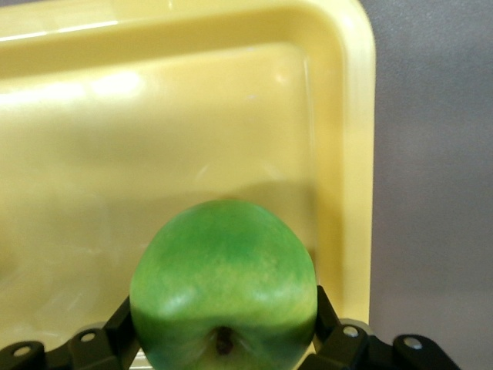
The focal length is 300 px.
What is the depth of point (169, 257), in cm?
11.0
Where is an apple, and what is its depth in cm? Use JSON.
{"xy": [223, 285], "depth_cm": 10.3}
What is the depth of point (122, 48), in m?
0.137
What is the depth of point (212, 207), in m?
0.129
